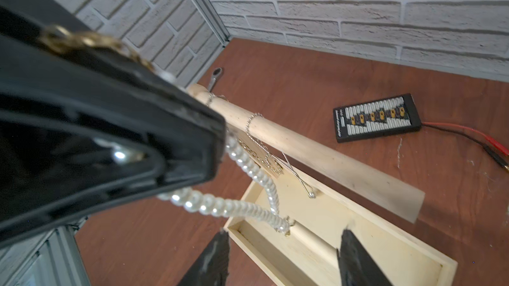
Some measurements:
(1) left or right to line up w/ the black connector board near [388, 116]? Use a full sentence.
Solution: The lateral correction needed for the black connector board is to the right.
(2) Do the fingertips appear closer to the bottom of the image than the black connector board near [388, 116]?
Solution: Yes.
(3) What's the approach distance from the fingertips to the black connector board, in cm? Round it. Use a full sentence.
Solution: Along where the gripper points, the separation between its tips and the black connector board is 29 centimetres.
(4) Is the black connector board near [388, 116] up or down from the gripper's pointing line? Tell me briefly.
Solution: It's down in the gripper's frame.
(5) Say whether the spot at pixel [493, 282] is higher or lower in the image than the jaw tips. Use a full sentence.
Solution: The spot at pixel [493, 282] is lower in the image.
